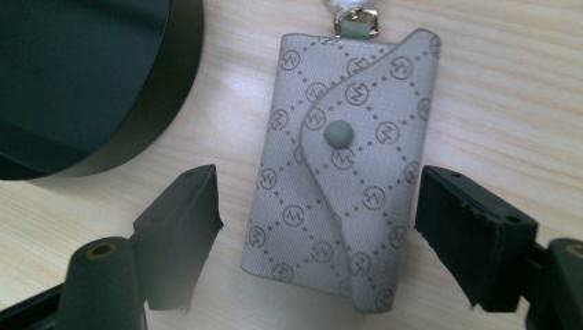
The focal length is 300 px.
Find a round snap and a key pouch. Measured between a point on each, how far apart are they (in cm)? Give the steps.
Round snap: pixel (338, 135), depth: about 10.7 cm
Key pouch: pixel (344, 171), depth: about 10.9 cm
Offset across the image: about 1.3 cm
Depth offset = 10.9 - 10.7 = 0.2 cm
Total distance = sqrt(offset across the image^2 + depth offset^2) = sqrt(1.3^2 + 0.2^2) = 1.3 cm
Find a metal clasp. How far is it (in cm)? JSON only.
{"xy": [356, 21], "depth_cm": 12.7}
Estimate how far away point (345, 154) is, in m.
0.109
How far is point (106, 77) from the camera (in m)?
0.150
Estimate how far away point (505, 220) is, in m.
0.064
